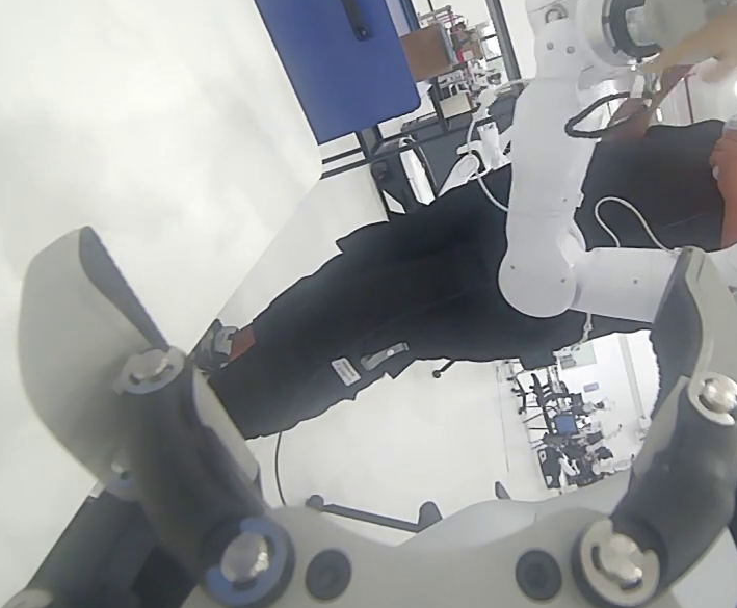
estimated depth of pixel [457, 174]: 3473 mm
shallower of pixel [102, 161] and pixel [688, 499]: pixel [688, 499]
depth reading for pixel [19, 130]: 285 mm
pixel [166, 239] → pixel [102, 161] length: 68 mm
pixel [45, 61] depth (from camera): 309 mm
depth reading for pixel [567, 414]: 5636 mm
